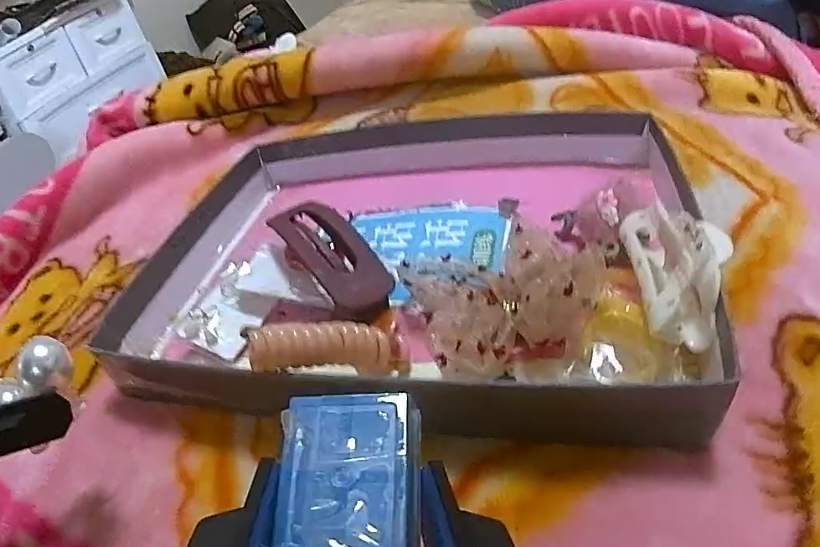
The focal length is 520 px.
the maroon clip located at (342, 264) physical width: 32 millimeters
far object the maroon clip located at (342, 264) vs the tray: The tray
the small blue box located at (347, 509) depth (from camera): 102 millimeters
